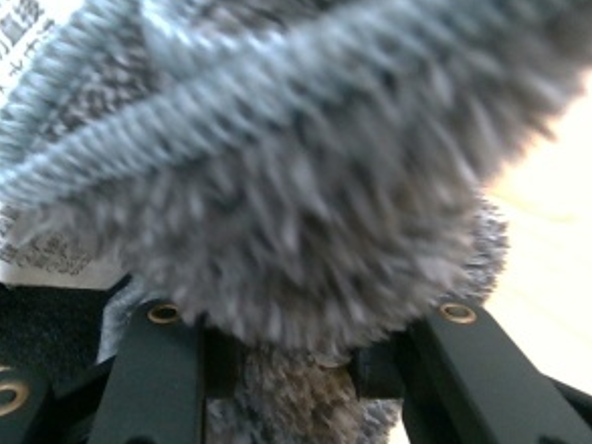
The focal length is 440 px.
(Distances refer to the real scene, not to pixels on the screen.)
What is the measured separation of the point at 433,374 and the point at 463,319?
1.2cm

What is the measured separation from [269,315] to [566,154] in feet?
0.48

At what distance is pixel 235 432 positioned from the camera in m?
0.08

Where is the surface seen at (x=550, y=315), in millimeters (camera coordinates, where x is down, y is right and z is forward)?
(29, 77, 143)

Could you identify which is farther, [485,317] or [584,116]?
[584,116]

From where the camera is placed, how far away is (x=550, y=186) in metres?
0.16

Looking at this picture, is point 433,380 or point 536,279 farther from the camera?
point 536,279

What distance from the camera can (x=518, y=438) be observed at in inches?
1.98

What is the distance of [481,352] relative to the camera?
0.07 meters

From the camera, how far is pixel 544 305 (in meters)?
0.14

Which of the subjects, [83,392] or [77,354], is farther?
[77,354]

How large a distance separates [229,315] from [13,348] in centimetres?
9.8

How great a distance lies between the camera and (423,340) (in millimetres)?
69

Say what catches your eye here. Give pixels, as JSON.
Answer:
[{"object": "grey sock", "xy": [298, 178]}]

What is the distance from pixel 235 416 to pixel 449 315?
41mm

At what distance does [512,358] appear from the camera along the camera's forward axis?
0.210ft

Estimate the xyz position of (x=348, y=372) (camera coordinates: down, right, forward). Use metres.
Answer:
(0.027, 0.009, 0.080)

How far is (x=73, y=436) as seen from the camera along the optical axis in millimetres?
58
